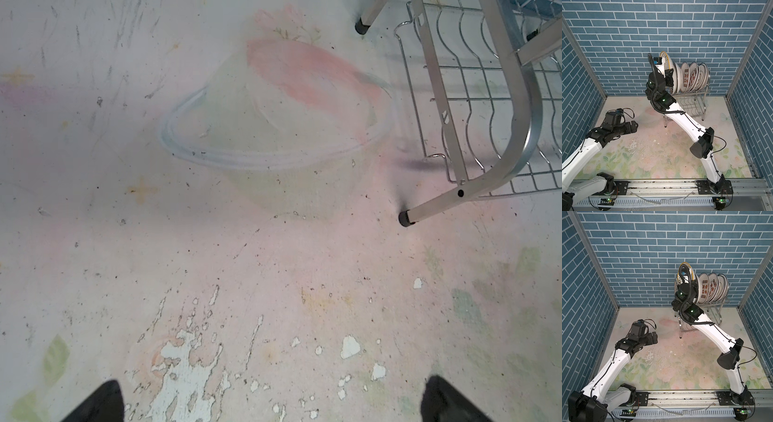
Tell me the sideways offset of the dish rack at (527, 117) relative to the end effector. Right 17.4 centimeters.
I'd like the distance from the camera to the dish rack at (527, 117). 21.5 centimeters.
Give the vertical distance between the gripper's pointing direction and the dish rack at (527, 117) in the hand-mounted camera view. Up 4.0 centimeters.
